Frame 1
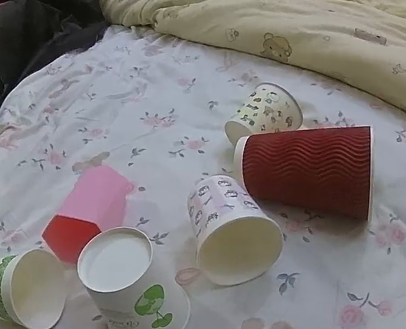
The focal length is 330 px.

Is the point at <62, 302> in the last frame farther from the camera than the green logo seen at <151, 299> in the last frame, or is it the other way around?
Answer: the point at <62, 302> in the last frame
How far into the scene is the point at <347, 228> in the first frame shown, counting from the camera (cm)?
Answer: approximately 28.1 centimeters
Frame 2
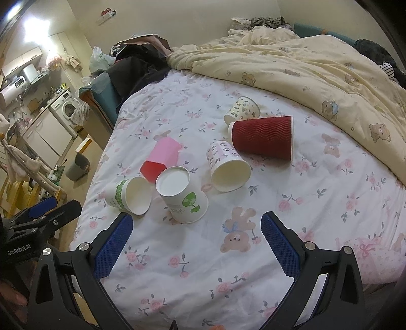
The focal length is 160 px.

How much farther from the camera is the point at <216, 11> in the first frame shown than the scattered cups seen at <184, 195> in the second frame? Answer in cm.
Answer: 38.8 centimeters
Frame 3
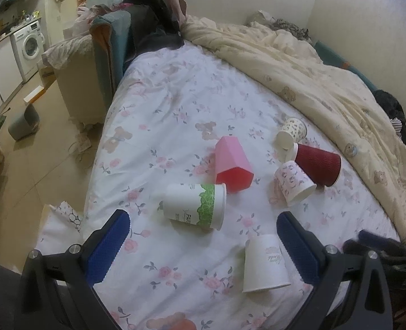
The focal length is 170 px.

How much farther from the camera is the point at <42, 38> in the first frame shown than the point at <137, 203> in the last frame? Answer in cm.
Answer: 64.7 centimeters
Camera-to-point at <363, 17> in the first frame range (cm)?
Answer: approximately 49.4 centimeters
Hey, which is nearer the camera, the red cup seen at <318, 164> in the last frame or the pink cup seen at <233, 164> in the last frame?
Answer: the pink cup
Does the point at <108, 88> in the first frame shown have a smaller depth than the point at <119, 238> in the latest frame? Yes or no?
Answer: no
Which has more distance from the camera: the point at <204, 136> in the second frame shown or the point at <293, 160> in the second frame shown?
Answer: the point at <204, 136> in the second frame shown
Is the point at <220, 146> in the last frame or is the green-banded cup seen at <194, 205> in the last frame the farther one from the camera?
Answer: the point at <220, 146> in the last frame
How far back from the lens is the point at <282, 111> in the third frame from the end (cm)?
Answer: approximately 35.8 centimeters
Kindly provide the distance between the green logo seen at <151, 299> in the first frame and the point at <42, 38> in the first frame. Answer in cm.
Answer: approximately 97.9 centimeters
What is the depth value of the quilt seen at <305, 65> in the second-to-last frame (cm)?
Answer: approximately 36.6 centimeters
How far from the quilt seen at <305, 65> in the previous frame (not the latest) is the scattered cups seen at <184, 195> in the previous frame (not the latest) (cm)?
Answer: approximately 59.6 centimeters
